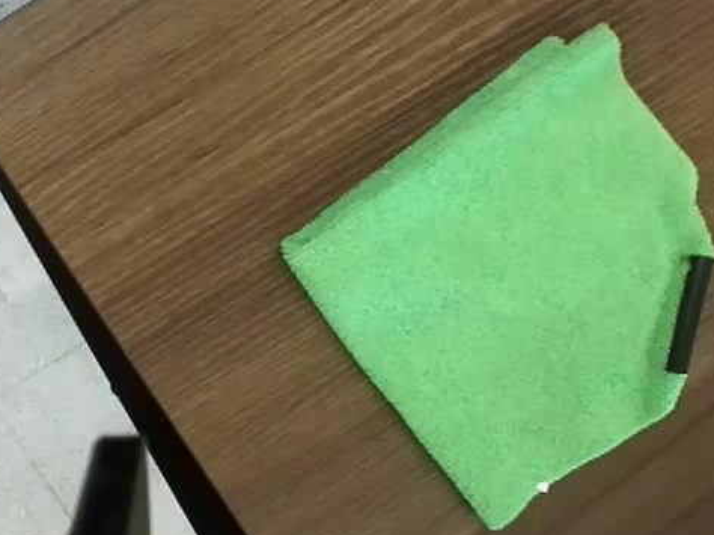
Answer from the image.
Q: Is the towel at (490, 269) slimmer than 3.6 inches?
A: no
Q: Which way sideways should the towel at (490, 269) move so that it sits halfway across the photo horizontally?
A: left
